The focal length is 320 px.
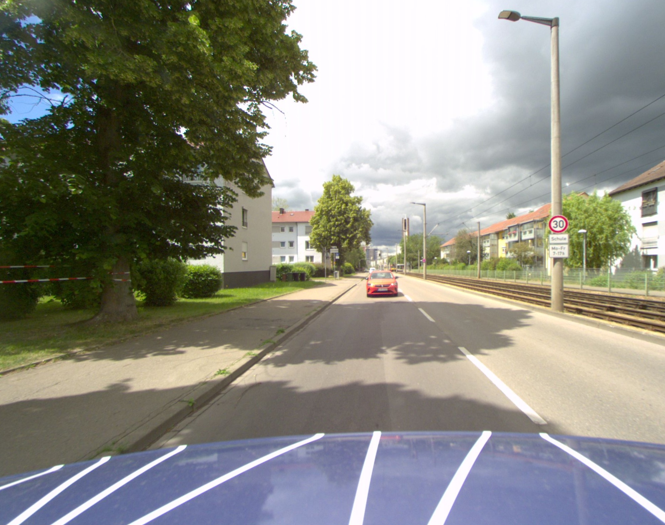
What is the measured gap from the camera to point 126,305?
9062 millimetres

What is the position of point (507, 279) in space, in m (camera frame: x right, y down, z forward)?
(17.65, 1.73, 30.35)

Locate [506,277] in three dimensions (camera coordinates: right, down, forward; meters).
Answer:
(20.71, 1.77, 35.66)

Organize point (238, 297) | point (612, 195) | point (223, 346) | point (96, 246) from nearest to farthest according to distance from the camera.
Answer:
point (223, 346) → point (96, 246) → point (238, 297) → point (612, 195)

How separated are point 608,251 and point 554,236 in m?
21.4

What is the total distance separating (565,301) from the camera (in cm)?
1312

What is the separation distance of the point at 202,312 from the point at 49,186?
6.40m

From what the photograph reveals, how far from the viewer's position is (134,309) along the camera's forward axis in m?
9.54

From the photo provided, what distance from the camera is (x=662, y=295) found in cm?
1423

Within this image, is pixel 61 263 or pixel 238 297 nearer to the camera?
pixel 61 263

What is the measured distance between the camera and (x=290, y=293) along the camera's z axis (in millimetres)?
19789

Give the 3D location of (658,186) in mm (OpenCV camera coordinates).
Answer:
(26613, -6190, 23004)

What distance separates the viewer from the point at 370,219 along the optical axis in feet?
168

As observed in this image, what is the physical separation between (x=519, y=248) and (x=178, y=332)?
4501cm

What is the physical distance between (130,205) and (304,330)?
206 inches

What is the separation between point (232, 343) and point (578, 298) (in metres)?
16.0

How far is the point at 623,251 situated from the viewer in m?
23.5

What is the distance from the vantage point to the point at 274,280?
3115 cm

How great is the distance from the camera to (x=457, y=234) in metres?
63.9

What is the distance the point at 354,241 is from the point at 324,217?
592cm

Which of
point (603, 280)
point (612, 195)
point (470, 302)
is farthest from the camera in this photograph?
point (612, 195)

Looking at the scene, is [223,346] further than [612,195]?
No

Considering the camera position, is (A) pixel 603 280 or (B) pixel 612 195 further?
(B) pixel 612 195
